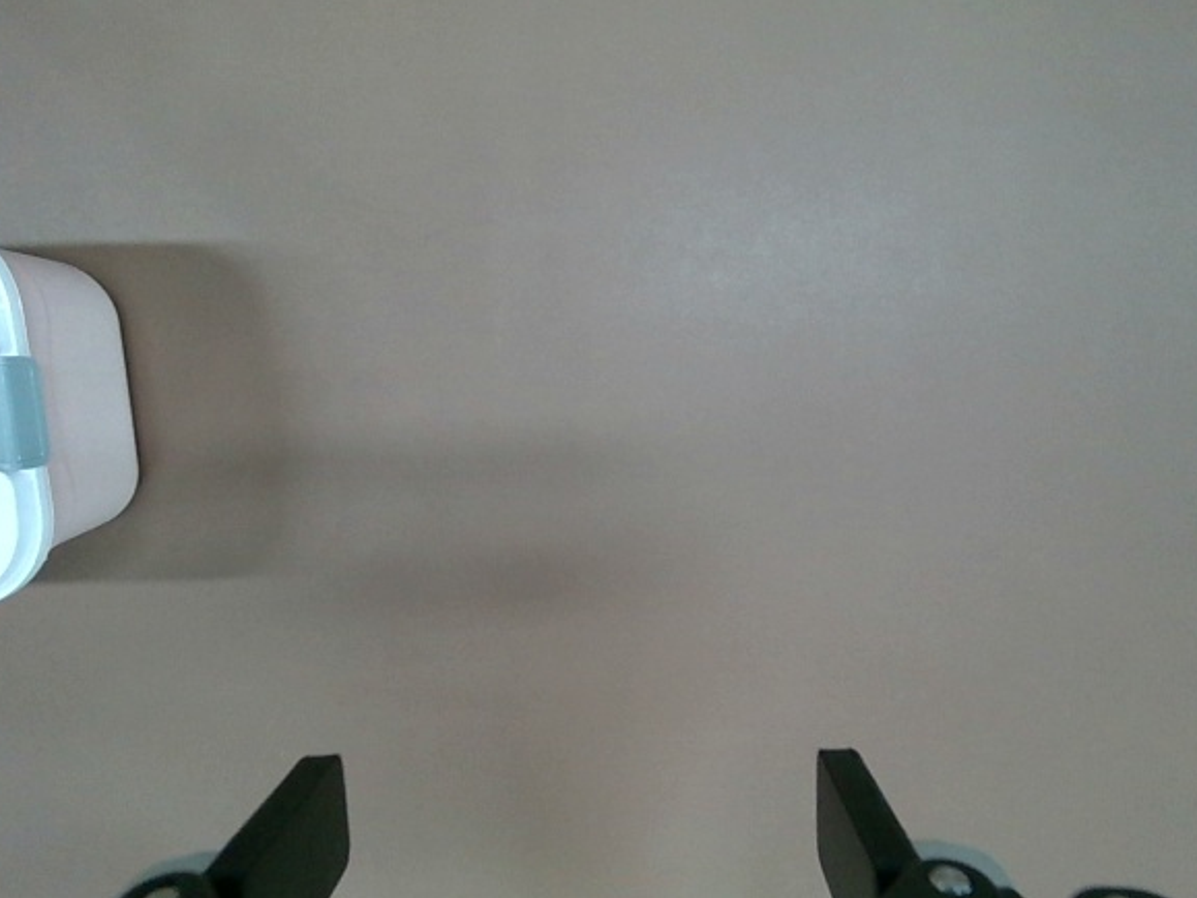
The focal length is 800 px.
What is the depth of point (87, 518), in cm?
54.7
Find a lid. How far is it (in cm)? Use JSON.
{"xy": [7, 425], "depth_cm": 45.2}
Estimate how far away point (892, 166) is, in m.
0.566
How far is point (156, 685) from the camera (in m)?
0.649
